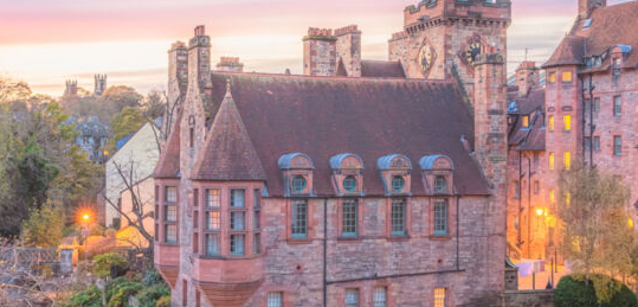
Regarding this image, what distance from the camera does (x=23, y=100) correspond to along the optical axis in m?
74.4

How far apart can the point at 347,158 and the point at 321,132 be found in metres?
1.95

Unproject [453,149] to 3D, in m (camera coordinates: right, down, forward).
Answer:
(4.88, -0.12, 32.08)

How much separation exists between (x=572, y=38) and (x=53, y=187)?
36290mm

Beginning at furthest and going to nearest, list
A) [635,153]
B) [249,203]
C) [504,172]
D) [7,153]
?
[7,153]
[635,153]
[504,172]
[249,203]

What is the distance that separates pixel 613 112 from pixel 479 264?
60.2 ft

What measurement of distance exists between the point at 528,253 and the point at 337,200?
1046 inches

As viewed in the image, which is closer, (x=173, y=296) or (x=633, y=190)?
(x=173, y=296)

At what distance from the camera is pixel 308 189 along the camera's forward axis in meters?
28.3

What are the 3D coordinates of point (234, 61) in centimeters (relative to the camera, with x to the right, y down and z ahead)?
(-422, -460, 4319)

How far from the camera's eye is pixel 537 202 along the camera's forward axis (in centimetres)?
5130

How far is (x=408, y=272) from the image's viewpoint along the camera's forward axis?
3010cm

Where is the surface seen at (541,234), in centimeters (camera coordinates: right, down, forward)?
(1273, 465, 5084)

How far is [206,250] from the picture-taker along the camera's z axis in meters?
26.8

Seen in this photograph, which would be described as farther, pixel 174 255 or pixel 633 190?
pixel 633 190

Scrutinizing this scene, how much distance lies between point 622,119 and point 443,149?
17.6m

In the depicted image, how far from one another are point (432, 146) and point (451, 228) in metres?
3.06

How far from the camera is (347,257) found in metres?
29.0

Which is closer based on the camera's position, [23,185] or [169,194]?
[169,194]

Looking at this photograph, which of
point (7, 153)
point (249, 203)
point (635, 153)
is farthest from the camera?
point (7, 153)

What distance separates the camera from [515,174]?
5399 centimetres

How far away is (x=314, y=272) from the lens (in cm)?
2840

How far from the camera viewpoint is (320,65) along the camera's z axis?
1493 inches
